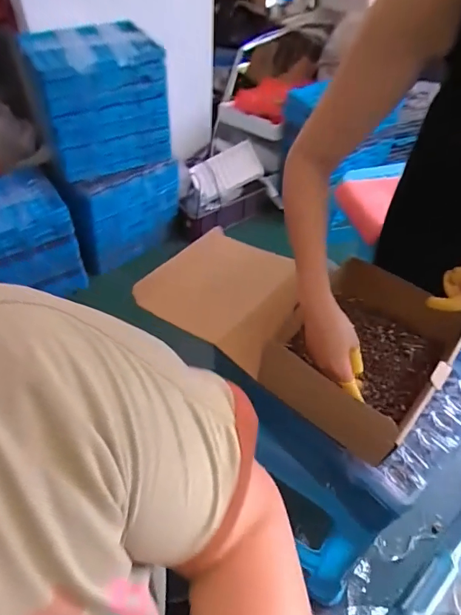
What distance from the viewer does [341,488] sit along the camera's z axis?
633mm

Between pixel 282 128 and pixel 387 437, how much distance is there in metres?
1.566

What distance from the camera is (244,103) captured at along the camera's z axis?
2.202m

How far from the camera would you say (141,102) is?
1454 mm

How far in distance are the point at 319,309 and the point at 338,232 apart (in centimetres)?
93.8

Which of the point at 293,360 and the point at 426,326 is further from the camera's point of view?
the point at 426,326

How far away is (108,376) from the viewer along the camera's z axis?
0.682 ft

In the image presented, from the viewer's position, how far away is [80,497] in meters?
0.185

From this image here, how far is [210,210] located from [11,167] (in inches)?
29.05

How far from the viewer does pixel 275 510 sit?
0.328m

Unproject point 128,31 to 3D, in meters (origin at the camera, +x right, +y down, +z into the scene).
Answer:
(-0.346, -0.935, 1.460)

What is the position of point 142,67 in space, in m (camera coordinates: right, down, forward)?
(-0.286, -0.781, 1.403)

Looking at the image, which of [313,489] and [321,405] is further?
[313,489]

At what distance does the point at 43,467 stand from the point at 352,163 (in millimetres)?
1823

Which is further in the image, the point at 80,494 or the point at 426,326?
the point at 426,326

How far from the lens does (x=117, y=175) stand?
5.038 ft

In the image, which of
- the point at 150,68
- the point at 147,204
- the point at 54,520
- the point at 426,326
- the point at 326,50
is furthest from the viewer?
the point at 326,50

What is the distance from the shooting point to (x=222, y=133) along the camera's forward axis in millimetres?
2256

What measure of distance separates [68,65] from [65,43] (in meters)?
0.106

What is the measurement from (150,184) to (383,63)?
122.9cm

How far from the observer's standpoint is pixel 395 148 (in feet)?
6.185

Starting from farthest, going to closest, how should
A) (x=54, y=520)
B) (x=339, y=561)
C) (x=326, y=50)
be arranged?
(x=326, y=50), (x=339, y=561), (x=54, y=520)

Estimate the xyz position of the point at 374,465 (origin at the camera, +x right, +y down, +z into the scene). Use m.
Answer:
(0.185, 0.204, 0.550)
